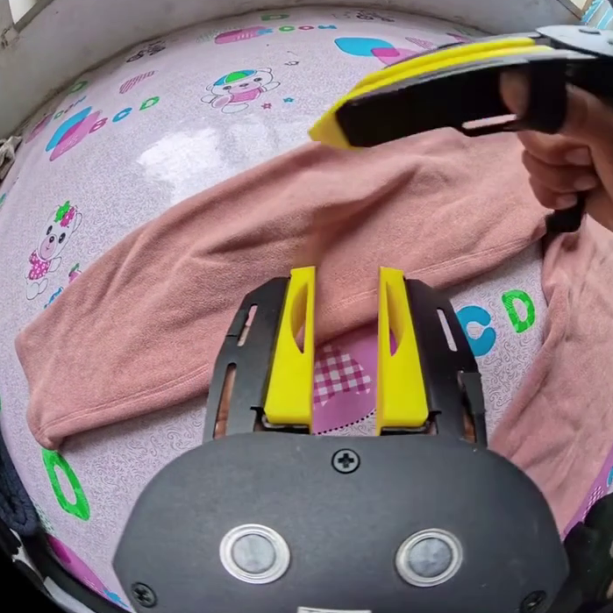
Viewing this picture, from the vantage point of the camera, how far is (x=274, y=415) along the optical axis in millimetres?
70

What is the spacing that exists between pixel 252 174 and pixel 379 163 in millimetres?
130

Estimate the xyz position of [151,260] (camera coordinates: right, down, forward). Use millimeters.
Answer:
(-143, -38, 201)

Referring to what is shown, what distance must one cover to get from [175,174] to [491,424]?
388 millimetres

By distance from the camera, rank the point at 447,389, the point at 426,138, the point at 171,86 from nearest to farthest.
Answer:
the point at 447,389 < the point at 426,138 < the point at 171,86

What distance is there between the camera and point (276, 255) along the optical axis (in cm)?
19.6

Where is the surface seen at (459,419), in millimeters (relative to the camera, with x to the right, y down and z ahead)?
(44, 35, 60)

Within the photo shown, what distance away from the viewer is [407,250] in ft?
0.632

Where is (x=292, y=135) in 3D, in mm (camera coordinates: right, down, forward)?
(-21, -188, 233)

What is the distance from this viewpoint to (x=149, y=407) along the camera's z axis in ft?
0.555

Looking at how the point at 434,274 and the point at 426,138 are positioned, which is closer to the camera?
the point at 434,274

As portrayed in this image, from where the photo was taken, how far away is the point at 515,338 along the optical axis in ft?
0.552

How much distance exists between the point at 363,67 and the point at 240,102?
21.9cm

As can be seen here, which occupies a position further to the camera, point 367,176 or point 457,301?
point 367,176

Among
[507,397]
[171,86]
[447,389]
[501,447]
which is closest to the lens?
[447,389]

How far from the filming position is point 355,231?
0.199 m

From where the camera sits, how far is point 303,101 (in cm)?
25.3

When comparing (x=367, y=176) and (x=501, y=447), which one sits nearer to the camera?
(x=501, y=447)

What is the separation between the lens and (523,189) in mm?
197

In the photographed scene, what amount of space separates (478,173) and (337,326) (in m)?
0.245

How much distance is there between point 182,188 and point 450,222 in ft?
0.890

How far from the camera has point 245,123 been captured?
24.4 cm

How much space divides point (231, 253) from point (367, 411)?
159mm
